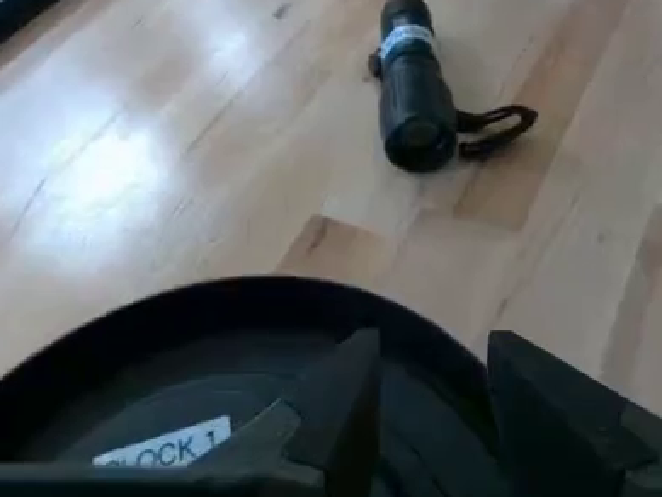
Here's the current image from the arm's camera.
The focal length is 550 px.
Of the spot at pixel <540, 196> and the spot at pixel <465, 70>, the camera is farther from the spot at pixel <465, 70>.
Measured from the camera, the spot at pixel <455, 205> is 9.1 inches away.
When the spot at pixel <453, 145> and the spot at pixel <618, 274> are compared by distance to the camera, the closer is the spot at pixel <618, 274>.
